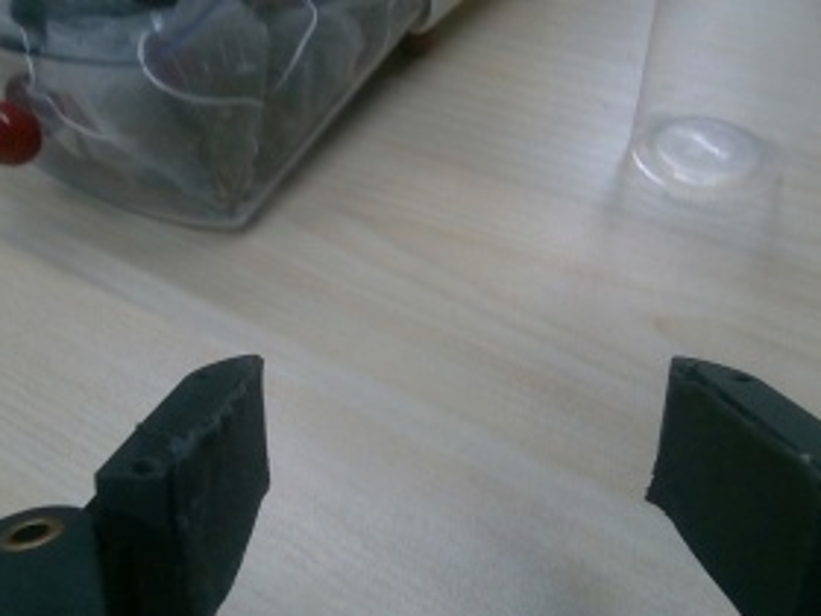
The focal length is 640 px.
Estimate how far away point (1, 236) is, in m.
0.20
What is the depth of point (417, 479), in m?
0.14
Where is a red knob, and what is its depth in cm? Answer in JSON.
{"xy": [4, 127], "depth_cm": 17.3}
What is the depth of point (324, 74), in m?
0.20
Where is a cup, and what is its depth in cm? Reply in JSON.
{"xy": [749, 57], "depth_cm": 16.1}
